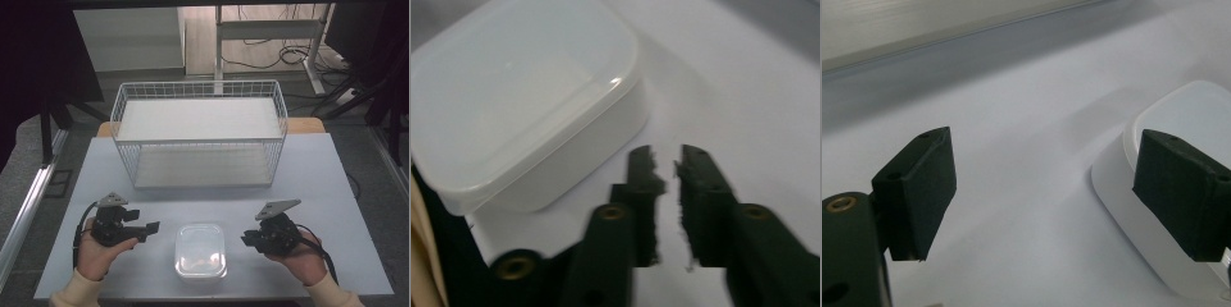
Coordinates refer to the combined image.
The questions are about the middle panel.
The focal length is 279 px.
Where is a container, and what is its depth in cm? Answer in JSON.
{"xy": [512, 96], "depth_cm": 14.0}
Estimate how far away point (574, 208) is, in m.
0.181
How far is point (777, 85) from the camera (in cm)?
19.2
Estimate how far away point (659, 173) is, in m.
0.181
